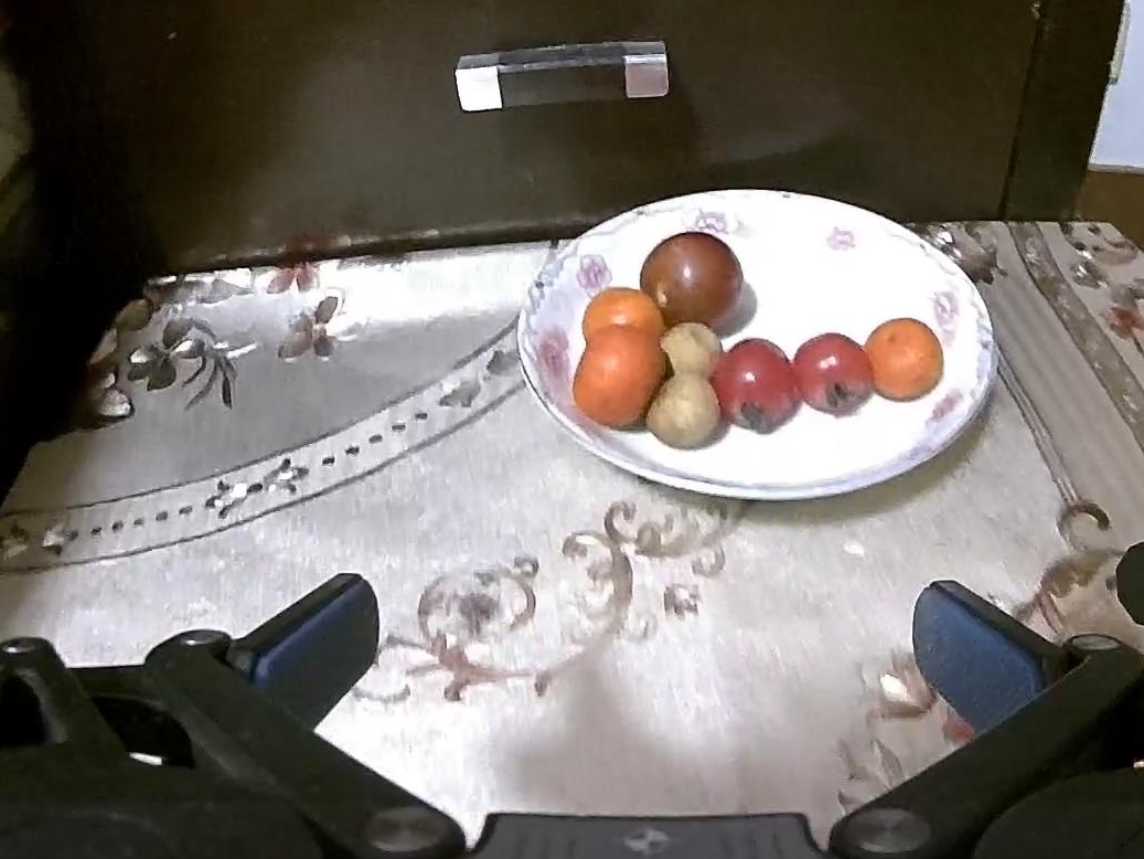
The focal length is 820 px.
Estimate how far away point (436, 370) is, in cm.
33.6
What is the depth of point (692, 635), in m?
0.24
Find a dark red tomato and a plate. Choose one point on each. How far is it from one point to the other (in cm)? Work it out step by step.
Dark red tomato: pixel (836, 382), depth: about 28.4 cm
Plate: pixel (818, 263), depth: about 35.7 cm
Gap in the image plane: about 5.5 cm
Depth gap = 35.7 - 28.4 = 7.3 cm
Distance = sqrt(gap in the image plane^2 + depth gap^2) = sqrt(5.5^2 + 7.3^2) = 9.1 cm
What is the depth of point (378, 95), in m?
0.34
